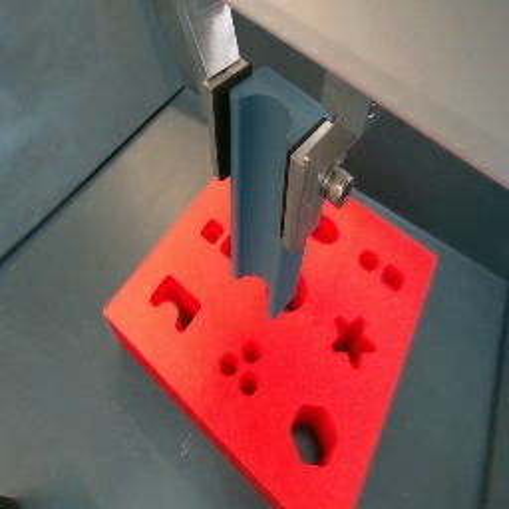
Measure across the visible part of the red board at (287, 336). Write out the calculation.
True size ≈ 23.6 cm
Opposite edges: (207, 433), (384, 221)
Apparent size = √((384 - 207)² + (433 - 221)²) = 276 px
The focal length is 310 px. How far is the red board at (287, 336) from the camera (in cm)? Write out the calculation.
Distance from the camera = focal length × true size / apparent size = 310 × 23.6 / 276 = 26.5 cm
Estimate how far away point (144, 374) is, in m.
0.299
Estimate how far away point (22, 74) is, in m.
0.364
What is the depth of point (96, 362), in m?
0.302
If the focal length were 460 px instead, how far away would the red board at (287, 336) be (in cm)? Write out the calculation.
Distance from the camera = focal length × true size / apparent size = 460 × 23.6 / 276 = 39.3 cm
